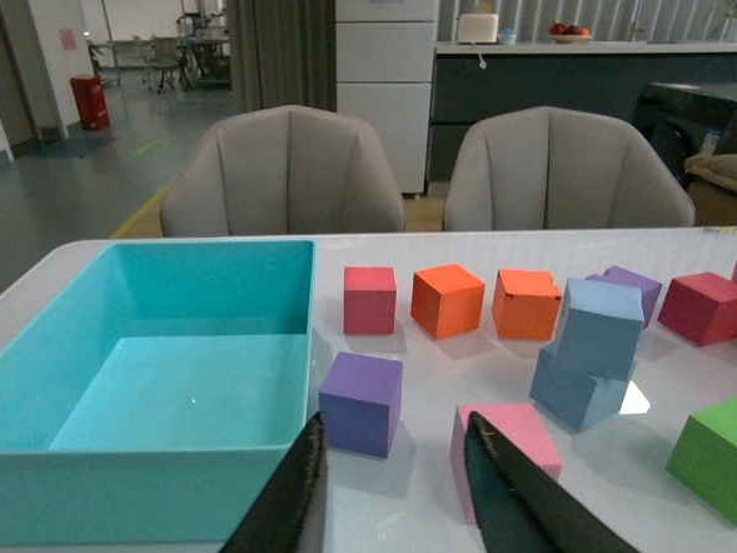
In the comparison of the block at (363, 387) and the green cube at (702, 462), the gripper's nearest is the block.
